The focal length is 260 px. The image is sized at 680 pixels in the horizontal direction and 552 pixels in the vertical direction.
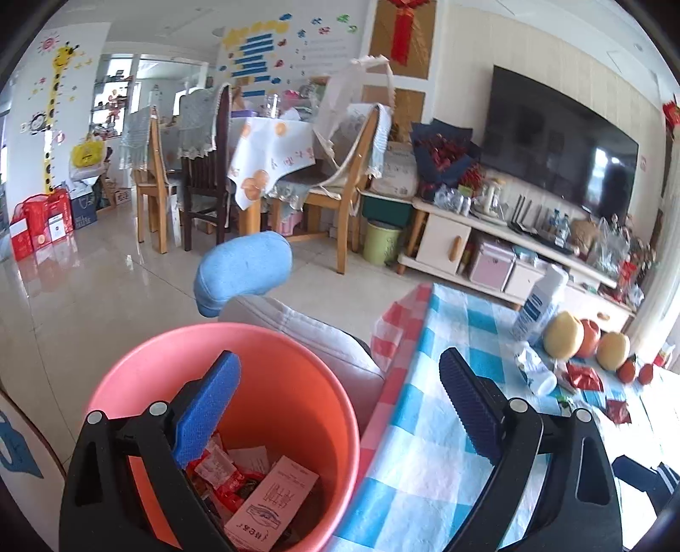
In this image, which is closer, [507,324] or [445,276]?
[507,324]

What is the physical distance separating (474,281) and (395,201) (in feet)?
2.07

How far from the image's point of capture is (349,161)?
45.27 inches

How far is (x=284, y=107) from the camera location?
113.2 centimetres

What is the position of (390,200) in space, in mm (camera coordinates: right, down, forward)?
(279, -459, 1429)

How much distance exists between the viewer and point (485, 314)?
0.42 meters

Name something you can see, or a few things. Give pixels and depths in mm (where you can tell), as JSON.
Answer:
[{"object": "carton", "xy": [272, 505]}, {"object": "blue cushion", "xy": [245, 270], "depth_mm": 477}]

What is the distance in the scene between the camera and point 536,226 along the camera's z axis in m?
1.34

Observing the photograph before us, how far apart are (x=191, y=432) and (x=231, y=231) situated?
4.648ft

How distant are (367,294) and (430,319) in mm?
945

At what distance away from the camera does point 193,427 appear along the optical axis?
0.06 metres

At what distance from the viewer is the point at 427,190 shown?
4.369 feet

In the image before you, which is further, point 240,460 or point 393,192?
point 393,192

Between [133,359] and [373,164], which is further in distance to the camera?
[373,164]

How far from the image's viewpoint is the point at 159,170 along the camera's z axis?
111.1cm

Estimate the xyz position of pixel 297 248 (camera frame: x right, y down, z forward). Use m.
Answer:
(-0.283, -0.211, 1.657)

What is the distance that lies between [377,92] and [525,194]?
1.15 metres

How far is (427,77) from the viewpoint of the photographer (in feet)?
3.96
